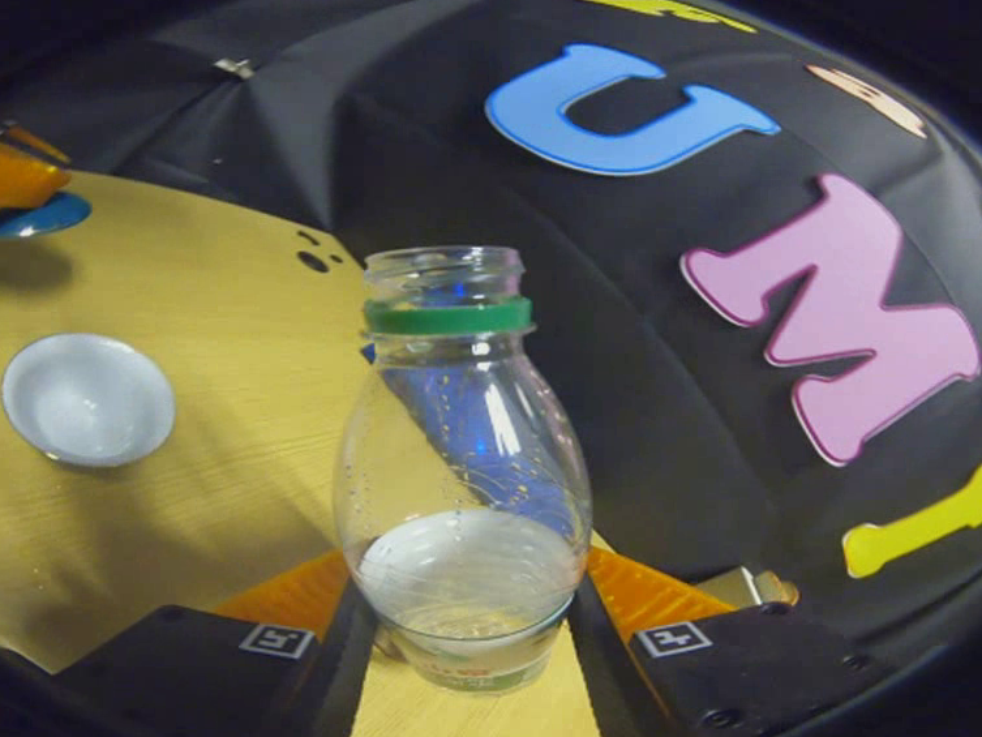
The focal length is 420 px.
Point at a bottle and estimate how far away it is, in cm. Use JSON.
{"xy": [459, 471], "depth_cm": 8.8}
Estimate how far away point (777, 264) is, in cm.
36.3
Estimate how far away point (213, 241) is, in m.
0.363
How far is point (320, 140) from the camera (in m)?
0.452
